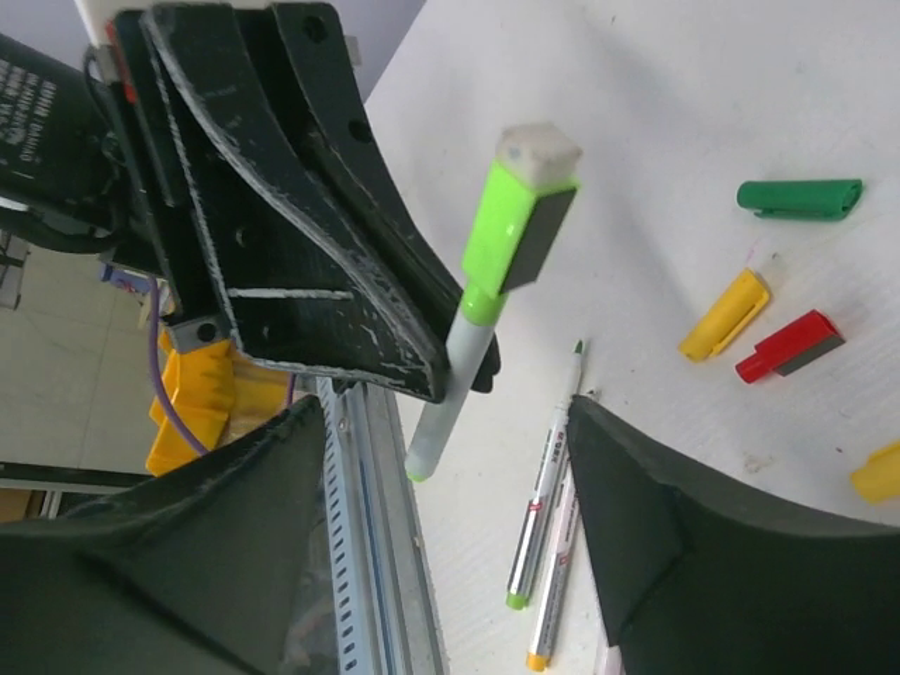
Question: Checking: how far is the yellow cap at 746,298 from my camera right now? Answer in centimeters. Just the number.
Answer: 21.0

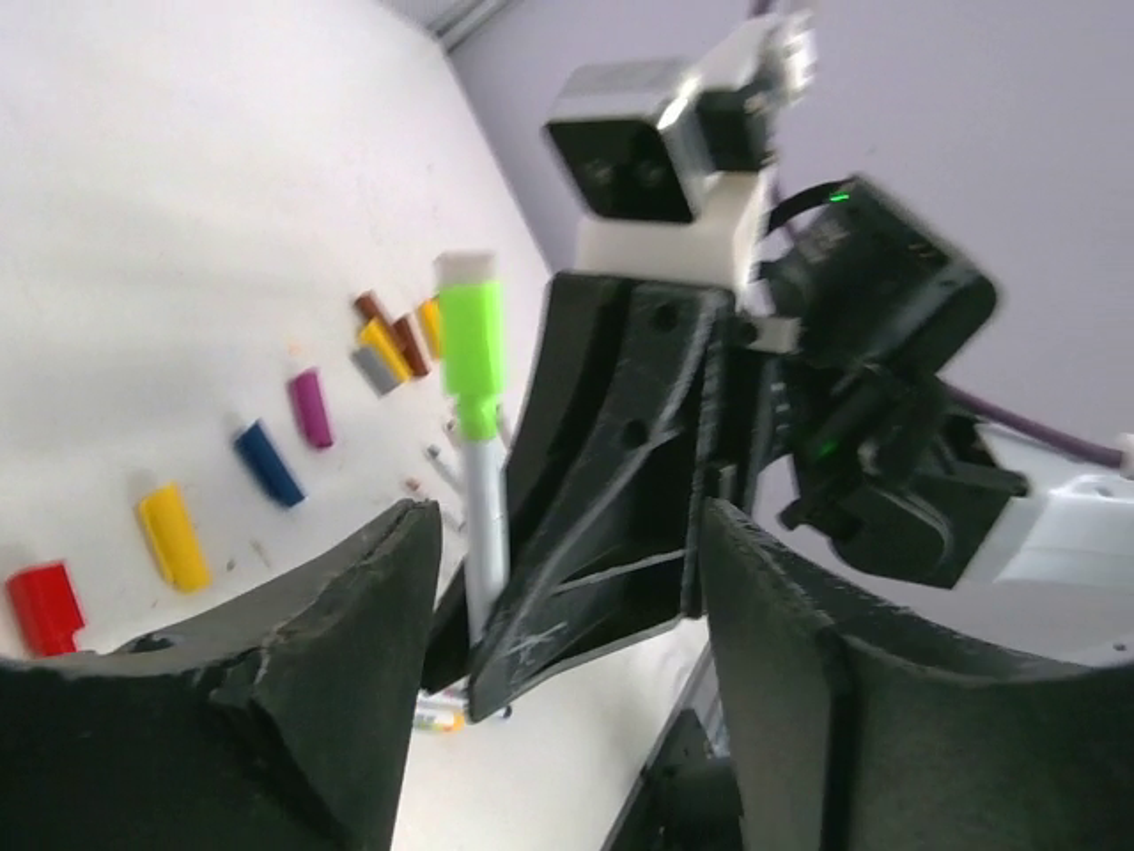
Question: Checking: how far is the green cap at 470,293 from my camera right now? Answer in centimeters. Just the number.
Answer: 14.3

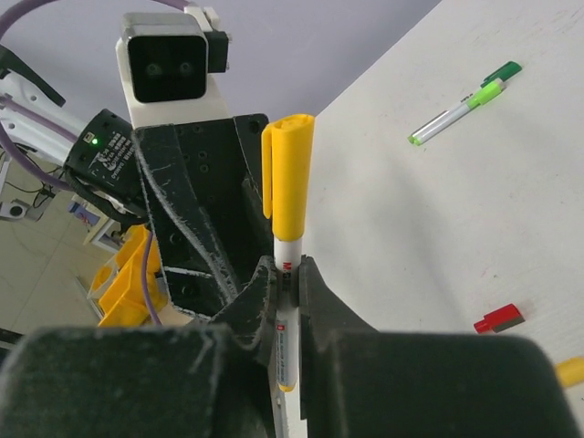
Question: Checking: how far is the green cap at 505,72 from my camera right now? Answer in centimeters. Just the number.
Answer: 39.6

